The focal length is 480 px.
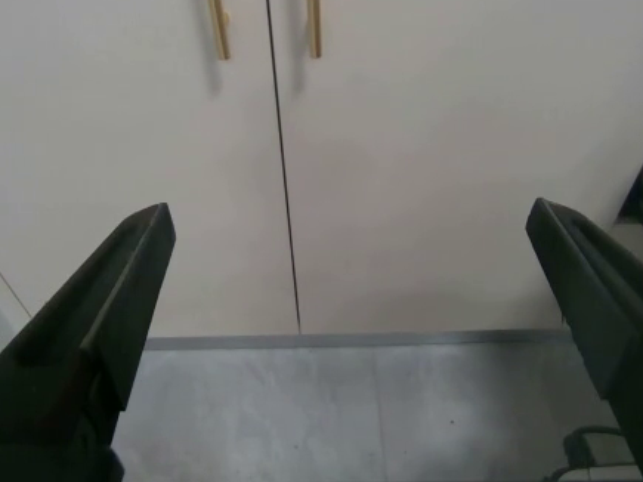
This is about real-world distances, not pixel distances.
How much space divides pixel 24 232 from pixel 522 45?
0.594 metres

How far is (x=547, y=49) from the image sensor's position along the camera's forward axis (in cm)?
44.0

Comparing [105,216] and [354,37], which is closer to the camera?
[354,37]

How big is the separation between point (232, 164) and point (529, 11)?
0.321m

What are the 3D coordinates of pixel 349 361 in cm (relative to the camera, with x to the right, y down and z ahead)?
(5.0, 22.1, 88.4)

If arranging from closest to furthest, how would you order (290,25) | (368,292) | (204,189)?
(290,25), (204,189), (368,292)

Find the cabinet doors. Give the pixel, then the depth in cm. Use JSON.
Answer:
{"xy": [439, 114], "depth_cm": 48.7}

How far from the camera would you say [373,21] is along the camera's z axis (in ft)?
1.365

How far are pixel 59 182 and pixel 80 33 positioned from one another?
184 millimetres

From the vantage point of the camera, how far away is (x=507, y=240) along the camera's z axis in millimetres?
627

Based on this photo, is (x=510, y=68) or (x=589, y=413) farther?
(x=589, y=413)

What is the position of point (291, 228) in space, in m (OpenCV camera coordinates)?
(-0.038, -0.016, 0.597)

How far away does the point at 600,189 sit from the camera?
56.9 cm

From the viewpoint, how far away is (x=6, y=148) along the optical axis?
494 mm

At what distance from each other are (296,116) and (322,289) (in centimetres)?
28.2

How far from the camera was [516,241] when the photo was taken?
0.629 m

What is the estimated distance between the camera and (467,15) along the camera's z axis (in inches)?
16.35

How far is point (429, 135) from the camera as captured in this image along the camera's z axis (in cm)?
50.4
